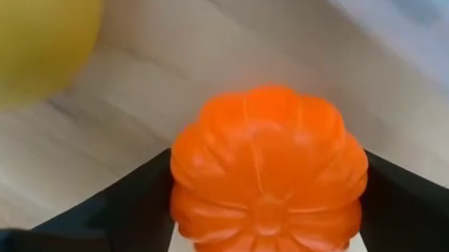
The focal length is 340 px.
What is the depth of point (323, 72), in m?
0.10
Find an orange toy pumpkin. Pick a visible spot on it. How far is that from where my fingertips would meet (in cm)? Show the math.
Where the fingertips would meet: pixel (260, 163), depth ≈ 11.0 cm
Orange toy pumpkin: pixel (268, 182), depth ≈ 7.5 cm
Ahead = object depth − fingertip depth = 7.5 − 11.0 = -3.5 cm
Right of the fingertips ≈ -0.1 cm
Down from the fingertips ≈ -0.2 cm
Total distance = √(ahead² + right² + down²) = √((-3.5)² + (-0.1)² + (-0.2)²) = 3.5 cm
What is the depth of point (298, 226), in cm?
7.9
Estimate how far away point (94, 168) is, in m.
0.11
